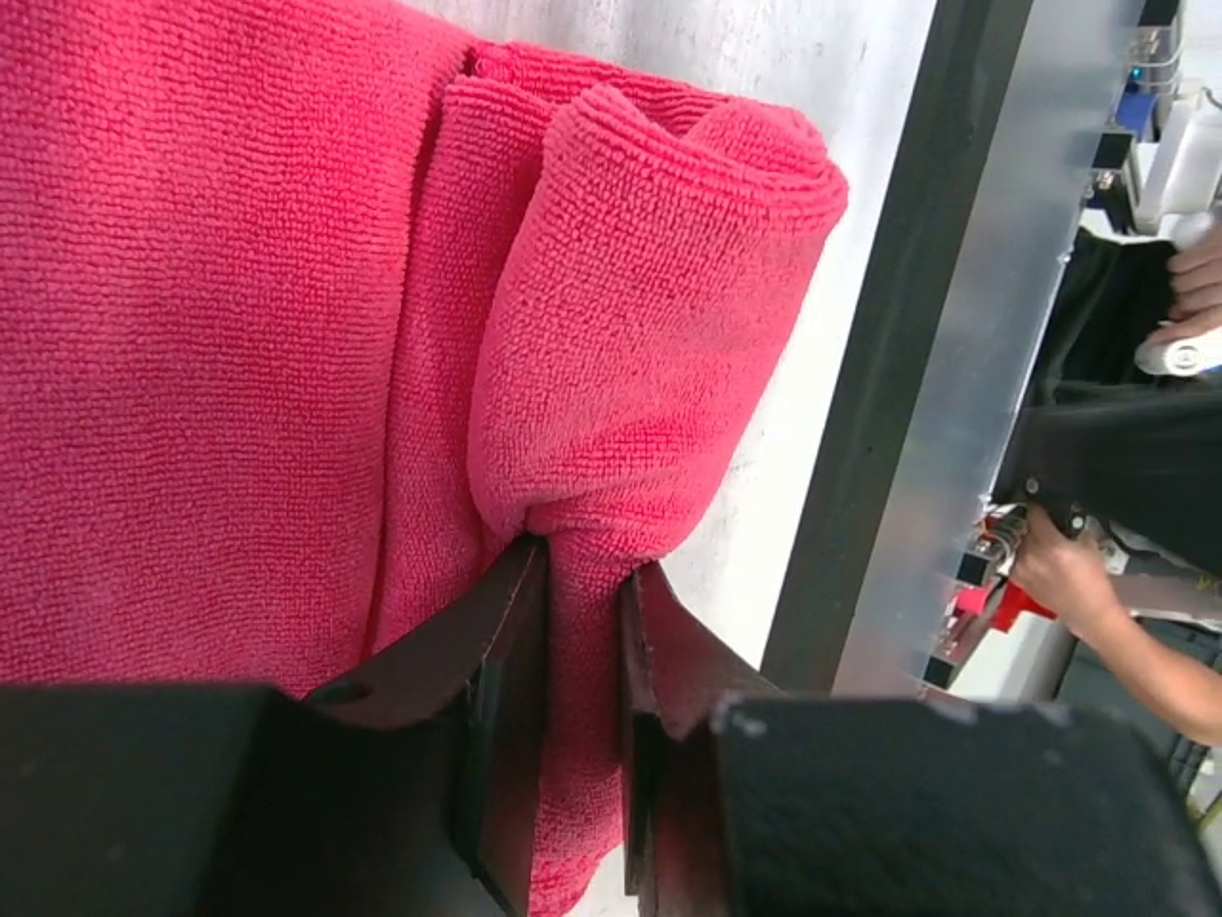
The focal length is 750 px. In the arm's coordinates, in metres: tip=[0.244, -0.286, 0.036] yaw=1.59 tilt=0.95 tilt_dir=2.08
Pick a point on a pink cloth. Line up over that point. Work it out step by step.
Pink cloth: pixel (256, 377)
Going straight down, the gripper lands at: (512, 519)
Gap right in the image ~ -0.048 m
Gap up in the image ~ 0.047 m
Image right, in the arm's axes = (cos(yaw), sin(yaw)) = (cos(1.59), sin(1.59)) = (-0.019, 1.000)
Image up, in the arm's axes = (-sin(yaw), cos(yaw)) = (-1.000, -0.019)
Move = gap right * image right + gap up * image up = -0.048 * (-0.019, 1.000) + 0.047 * (-1.000, -0.019) = (-0.046, -0.049) m
Goal = tip + move = (0.244, -0.286) + (-0.046, -0.049) = (0.198, -0.335) m
Distance to move = sqrt((-0.046)**2 + (-0.049)**2) = 0.067 m
Lined up already (within 0.02 m)? 0.067 >= 0.02, so no
